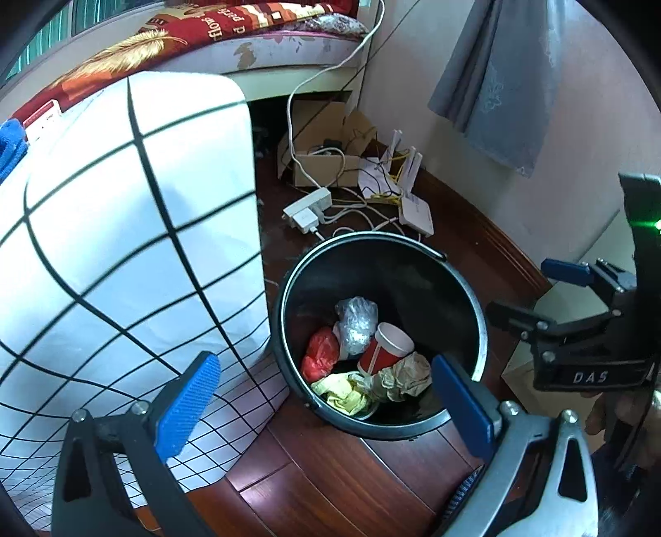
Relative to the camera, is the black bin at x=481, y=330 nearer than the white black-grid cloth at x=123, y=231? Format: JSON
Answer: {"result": false}
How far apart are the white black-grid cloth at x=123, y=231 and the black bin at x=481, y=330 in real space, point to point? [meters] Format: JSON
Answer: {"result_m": 0.322}
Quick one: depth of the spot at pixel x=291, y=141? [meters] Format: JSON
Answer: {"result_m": 0.557}
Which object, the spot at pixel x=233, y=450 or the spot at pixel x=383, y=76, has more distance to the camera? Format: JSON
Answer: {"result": "spot at pixel x=383, y=76"}
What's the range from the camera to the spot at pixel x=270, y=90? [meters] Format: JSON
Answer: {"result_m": 0.566}
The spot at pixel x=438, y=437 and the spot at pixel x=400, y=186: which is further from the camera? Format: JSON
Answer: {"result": "spot at pixel x=400, y=186"}
